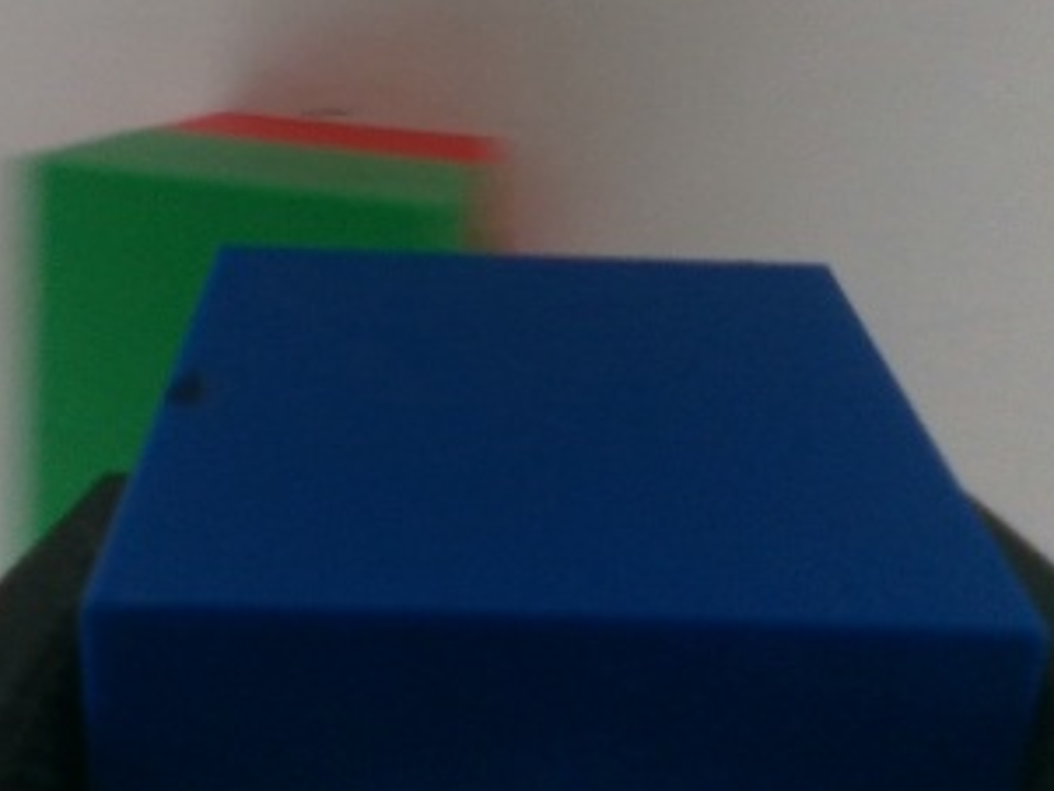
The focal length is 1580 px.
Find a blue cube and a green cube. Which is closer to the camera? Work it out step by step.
Blue cube: pixel (558, 512), depth ~ 10.0 cm
Green cube: pixel (152, 264), depth ~ 17.8 cm
Compare the depths: 10.0 < 17.8
Closer: blue cube
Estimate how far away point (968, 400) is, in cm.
27.0
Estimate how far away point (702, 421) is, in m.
0.116
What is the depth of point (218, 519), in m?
0.097
